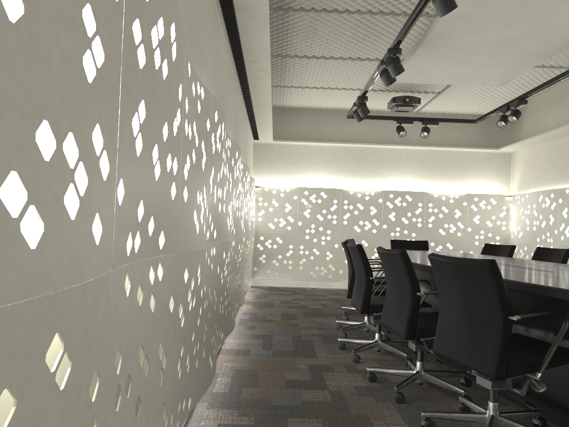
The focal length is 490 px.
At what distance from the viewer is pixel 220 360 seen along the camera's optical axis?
10.1ft

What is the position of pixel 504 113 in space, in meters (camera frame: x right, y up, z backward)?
(2.13, 0.97, -4.75)

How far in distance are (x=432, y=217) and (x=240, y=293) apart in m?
3.65

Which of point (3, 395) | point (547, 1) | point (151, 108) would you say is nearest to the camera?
point (3, 395)

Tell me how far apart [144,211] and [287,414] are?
145 centimetres

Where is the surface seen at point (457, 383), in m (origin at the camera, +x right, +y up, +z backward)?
(0.98, -0.96, -2.78)

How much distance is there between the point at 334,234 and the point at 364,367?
3.89 metres

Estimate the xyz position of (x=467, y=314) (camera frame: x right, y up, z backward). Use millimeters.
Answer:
(739, -410, -1990)

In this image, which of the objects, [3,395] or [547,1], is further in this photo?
[547,1]

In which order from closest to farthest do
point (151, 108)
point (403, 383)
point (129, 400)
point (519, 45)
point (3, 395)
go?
point (3, 395)
point (129, 400)
point (151, 108)
point (403, 383)
point (519, 45)

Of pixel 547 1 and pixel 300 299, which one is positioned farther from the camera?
pixel 300 299

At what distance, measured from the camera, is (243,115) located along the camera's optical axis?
4885 millimetres

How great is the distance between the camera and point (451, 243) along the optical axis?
6877 millimetres

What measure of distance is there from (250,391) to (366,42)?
314cm

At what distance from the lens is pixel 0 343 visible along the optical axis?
502mm

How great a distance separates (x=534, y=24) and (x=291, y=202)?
4.22m

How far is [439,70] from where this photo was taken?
13.1 feet

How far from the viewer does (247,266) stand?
217 inches

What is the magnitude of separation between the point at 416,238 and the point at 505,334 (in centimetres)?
517

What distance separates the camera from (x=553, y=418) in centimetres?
224

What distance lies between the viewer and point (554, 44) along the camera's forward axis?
11.0ft

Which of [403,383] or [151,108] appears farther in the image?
[403,383]

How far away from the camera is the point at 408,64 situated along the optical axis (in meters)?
3.85
